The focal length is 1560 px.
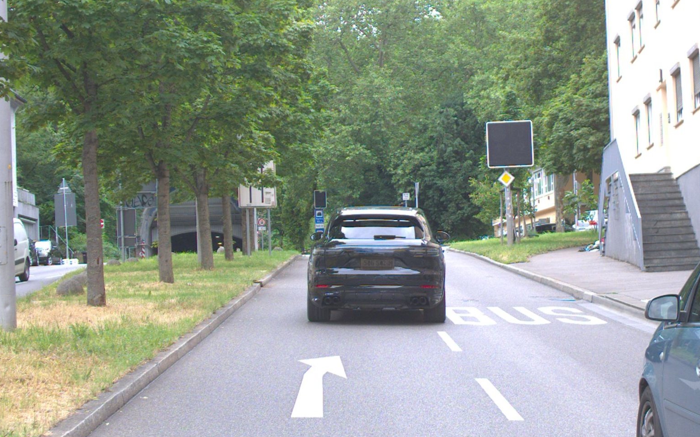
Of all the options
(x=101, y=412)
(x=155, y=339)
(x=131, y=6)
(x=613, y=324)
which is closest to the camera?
(x=101, y=412)

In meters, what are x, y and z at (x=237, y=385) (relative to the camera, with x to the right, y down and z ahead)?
(-1.01, 1.48, 13.92)

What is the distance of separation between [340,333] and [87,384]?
339 inches

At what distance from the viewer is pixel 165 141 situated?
31573 millimetres

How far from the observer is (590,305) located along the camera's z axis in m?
27.4

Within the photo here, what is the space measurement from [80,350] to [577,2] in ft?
139

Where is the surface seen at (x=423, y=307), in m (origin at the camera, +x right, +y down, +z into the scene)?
(1.00, 1.21, 21.13)

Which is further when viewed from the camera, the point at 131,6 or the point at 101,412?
the point at 131,6

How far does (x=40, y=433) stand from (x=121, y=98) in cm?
1340

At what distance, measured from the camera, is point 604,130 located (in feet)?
169

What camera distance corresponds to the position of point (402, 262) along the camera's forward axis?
20.9m

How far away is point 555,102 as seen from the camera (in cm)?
6321

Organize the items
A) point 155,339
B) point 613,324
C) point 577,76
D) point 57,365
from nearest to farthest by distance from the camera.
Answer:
1. point 57,365
2. point 155,339
3. point 613,324
4. point 577,76

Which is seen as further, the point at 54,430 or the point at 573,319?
the point at 573,319

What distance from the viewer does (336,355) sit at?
1732 centimetres

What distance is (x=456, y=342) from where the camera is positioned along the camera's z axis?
19202mm

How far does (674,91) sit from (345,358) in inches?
981

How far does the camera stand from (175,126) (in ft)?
101

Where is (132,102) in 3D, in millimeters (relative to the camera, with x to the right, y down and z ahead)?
(-2979, -1584, 21412)

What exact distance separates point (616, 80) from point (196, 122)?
22545mm

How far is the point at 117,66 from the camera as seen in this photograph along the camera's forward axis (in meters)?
20.5

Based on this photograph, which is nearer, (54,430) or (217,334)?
(54,430)

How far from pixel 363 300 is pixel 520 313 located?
475 centimetres
